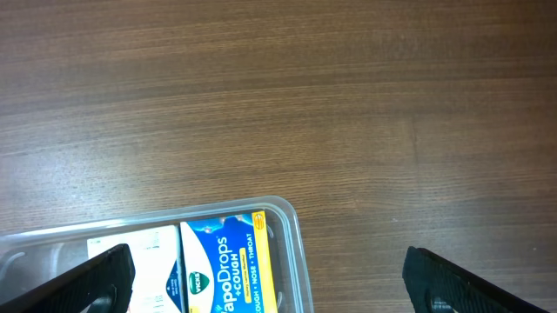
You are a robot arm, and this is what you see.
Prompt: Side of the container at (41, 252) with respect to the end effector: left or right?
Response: left

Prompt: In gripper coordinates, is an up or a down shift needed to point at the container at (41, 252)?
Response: down

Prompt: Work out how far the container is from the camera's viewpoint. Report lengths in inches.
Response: 11.5

